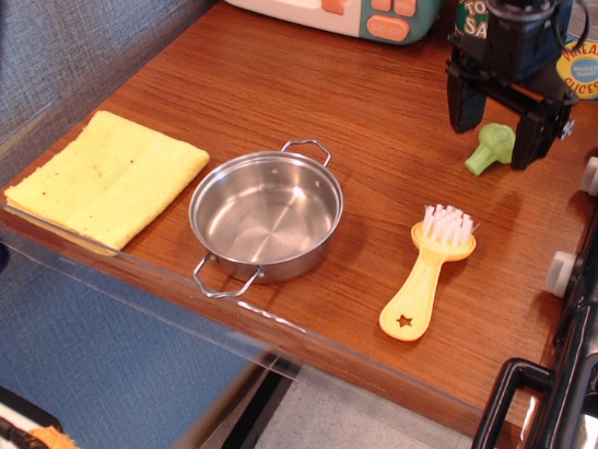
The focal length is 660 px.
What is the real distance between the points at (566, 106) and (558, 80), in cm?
2.1
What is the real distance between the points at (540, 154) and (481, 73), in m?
0.068
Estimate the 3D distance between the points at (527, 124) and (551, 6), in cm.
7.2
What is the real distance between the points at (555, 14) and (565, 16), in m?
0.012
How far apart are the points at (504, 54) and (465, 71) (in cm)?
4.5
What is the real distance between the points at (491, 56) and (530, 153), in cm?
6.7
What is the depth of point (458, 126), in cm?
47.7
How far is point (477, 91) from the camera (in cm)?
47.1
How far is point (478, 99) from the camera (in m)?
0.472
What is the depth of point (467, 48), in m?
0.442
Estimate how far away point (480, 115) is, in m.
0.485
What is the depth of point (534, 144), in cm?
42.0
